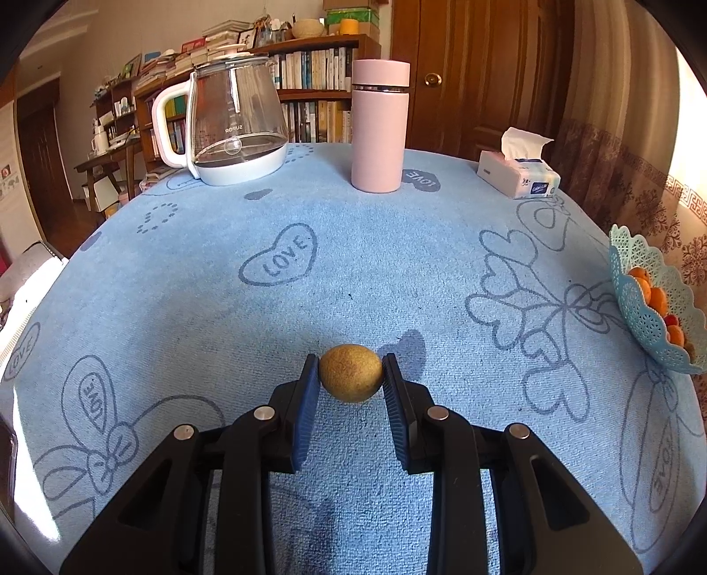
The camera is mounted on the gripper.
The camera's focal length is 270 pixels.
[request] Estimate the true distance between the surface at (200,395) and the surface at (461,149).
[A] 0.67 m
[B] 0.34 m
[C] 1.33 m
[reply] C
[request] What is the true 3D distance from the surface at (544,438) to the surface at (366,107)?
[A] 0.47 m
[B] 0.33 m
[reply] B
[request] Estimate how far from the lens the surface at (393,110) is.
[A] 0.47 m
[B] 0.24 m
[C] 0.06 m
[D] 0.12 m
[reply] B
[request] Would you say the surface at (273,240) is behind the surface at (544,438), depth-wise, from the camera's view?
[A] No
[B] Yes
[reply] B
